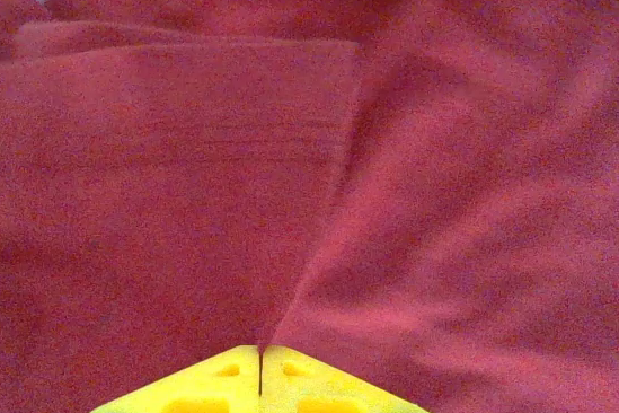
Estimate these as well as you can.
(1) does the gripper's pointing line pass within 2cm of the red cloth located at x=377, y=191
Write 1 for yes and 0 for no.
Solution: 0
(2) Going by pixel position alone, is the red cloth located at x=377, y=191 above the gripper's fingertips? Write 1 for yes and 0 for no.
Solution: 1
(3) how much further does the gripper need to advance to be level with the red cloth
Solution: 10cm
